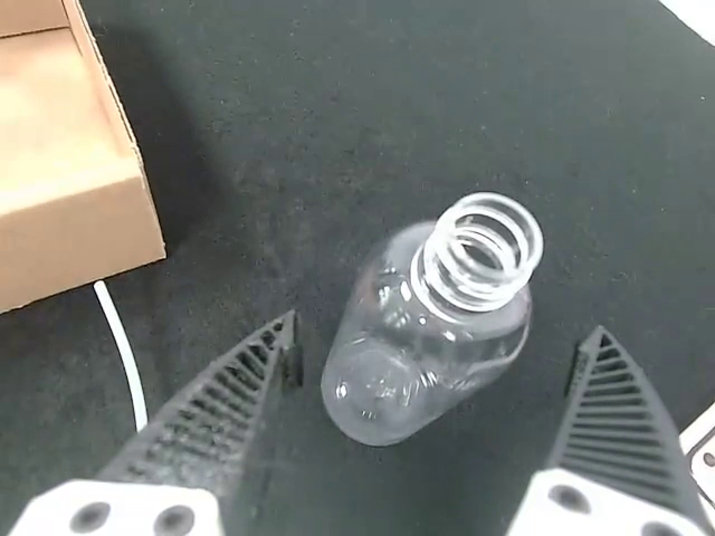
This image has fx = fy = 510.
Looking through the camera, point column 256, row 345 is about 11.9 centimetres away.
The depth of point column 572, row 26 exceeds that of point column 106, row 366 by 13.1 centimetres.
The white spray tube seen at column 122, row 343 is at a depth of 17.1 centimetres.
Comparing point column 346, row 70 with point column 477, row 501, the object at greater depth is point column 346, row 70.
Seen from the camera, point column 327, row 87 lies at a depth of 24.9 centimetres.
Point column 142, row 237 lies at roughly 17.2 centimetres from the camera.
